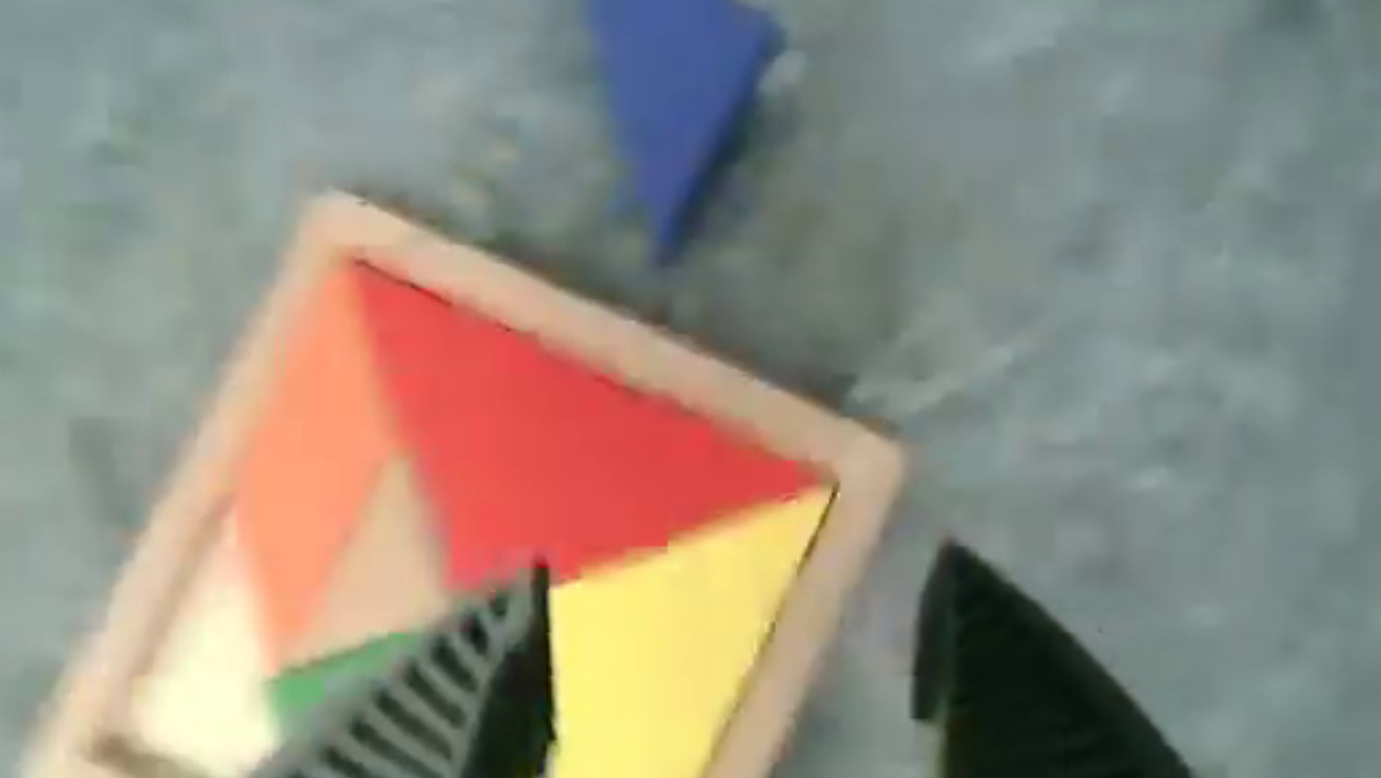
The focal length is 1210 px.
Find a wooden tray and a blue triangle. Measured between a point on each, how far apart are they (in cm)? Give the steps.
Wooden tray: at (862, 469), depth: about 21.5 cm
Blue triangle: at (668, 55), depth: about 23.0 cm
Difference across the image: about 8.5 cm
Depth difference = 23.0 - 21.5 = 1.5 cm
Distance = sqrt(difference across the image^2 + depth difference^2) = sqrt(8.5^2 + 1.5^2) = 8.6 cm
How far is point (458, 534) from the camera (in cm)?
22.3
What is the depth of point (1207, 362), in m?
0.21
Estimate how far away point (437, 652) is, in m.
0.11
